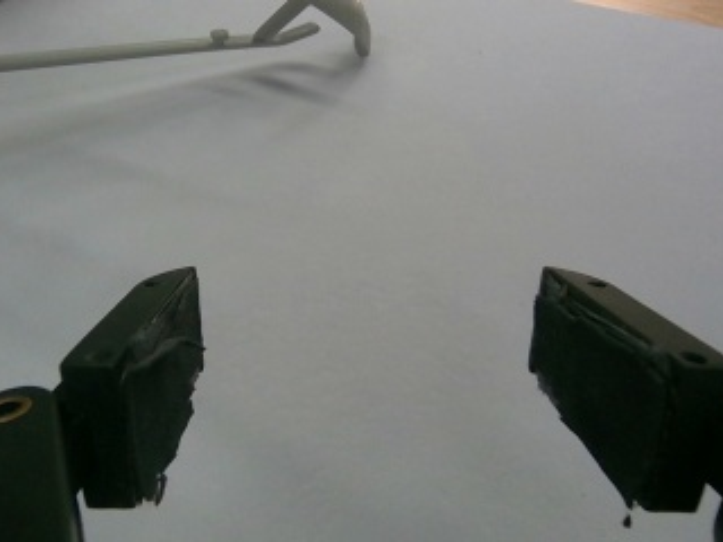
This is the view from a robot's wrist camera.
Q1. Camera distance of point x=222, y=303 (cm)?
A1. Its depth is about 21.0 cm.

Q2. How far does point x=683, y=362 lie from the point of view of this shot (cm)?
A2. 6.8 cm.

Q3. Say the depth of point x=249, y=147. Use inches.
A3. It's roughly 10.4 in from the lens.

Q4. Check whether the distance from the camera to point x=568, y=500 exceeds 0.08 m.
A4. yes

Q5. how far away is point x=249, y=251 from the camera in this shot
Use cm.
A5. Depth: 22.6 cm.

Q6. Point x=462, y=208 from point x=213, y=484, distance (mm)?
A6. Estimated: 166 mm.

